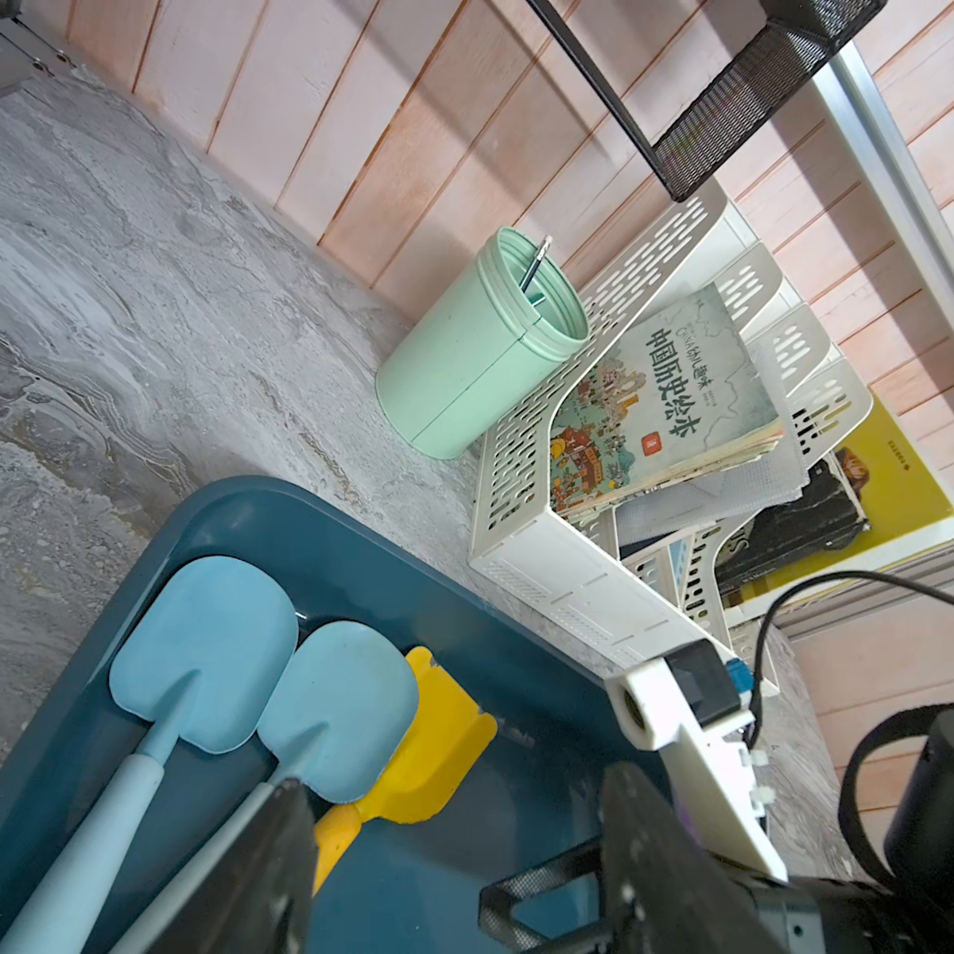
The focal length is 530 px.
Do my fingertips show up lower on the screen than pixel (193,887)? No.
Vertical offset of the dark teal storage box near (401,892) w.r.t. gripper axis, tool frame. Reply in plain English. Around 8.3 inches down, I think.
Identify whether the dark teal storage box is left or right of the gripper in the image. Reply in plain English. left
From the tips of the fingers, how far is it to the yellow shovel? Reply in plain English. About 9.4 inches straight-line.
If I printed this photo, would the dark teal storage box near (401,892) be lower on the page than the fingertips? Yes.
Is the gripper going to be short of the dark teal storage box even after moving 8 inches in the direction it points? No
